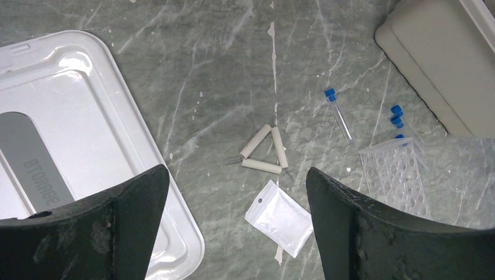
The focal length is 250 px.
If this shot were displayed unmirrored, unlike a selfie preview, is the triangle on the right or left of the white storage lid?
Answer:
right
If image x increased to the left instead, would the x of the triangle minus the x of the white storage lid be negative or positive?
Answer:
negative
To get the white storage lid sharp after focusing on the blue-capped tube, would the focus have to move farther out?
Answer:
no
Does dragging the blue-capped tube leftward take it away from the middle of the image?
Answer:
no
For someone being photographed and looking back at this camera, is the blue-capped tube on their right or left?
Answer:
left
